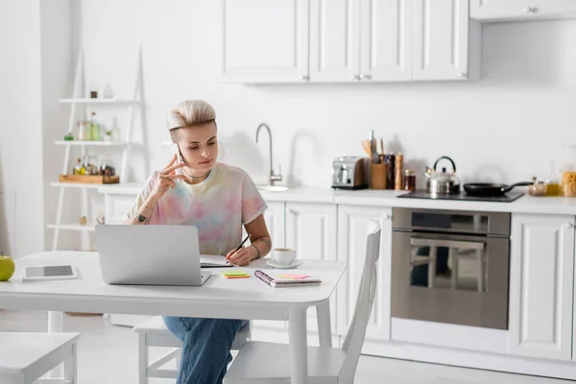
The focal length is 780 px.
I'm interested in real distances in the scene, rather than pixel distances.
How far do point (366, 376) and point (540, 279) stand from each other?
101cm

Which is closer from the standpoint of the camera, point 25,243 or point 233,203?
point 233,203

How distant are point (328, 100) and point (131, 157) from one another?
153 cm

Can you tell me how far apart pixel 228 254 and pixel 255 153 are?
237 centimetres

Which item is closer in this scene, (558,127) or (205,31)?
(558,127)

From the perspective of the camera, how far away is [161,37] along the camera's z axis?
5.30 meters

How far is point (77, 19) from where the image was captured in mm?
5539

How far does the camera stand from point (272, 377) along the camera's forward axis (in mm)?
2465

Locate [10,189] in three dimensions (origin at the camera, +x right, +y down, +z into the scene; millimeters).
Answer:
(-1947, -17, 5430)

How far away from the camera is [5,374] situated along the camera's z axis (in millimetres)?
2582

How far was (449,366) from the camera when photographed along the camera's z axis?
4.18m

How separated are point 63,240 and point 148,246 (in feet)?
10.9

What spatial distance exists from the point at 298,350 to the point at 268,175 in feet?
9.26

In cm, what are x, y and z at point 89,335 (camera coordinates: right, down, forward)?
(-120, 87, 469)

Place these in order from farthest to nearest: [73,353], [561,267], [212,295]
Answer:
[561,267], [73,353], [212,295]

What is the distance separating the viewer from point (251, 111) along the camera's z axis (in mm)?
5090

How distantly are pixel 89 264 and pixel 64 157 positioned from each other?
2.90 m

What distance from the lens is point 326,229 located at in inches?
173

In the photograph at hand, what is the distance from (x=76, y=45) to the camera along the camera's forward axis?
5.56 meters

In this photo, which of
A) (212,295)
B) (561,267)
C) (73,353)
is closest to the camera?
(212,295)

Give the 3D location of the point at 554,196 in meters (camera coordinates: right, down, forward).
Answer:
(1.48, 0.02, 4.32)

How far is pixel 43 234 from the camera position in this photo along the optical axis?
5.38m
